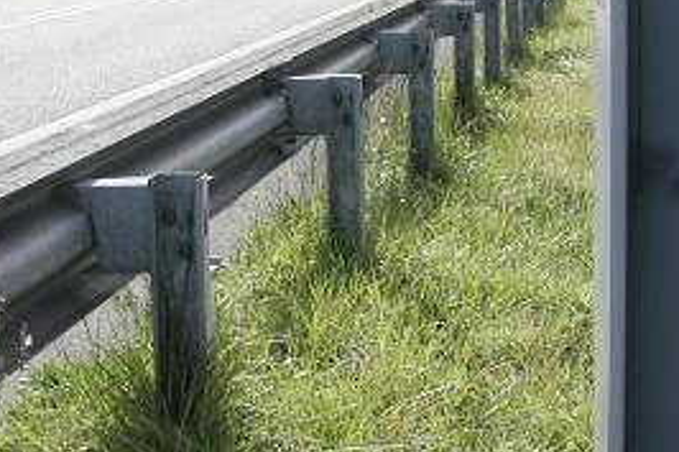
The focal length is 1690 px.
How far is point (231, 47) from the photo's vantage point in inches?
528

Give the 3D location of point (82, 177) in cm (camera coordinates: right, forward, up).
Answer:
(-53, 350, 10)

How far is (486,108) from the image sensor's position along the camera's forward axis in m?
9.48

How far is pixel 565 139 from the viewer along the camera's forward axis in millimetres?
8456

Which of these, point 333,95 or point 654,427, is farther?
point 333,95

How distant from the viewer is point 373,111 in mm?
8487

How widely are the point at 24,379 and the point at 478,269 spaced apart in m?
1.63

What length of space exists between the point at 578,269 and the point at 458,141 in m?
2.44

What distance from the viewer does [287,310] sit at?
477 centimetres

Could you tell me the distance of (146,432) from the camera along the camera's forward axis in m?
3.56

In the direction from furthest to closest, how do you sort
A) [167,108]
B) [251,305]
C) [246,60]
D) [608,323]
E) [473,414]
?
1. [246,60]
2. [167,108]
3. [251,305]
4. [473,414]
5. [608,323]

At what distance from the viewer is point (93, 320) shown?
538 cm

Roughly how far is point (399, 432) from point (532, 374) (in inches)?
26.8

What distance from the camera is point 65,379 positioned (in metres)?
4.15

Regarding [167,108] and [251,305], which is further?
[167,108]

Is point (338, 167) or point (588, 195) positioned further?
point (588, 195)

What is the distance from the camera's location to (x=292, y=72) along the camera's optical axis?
553cm

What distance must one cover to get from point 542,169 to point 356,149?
222cm

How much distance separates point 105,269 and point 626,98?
45.5 inches

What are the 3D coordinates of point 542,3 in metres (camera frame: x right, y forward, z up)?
(2.04, 16.85, 2.23)

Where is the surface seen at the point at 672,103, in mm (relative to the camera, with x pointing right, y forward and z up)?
(610, 3079, 224)

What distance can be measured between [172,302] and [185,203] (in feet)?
0.69

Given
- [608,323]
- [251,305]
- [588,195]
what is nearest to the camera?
[608,323]
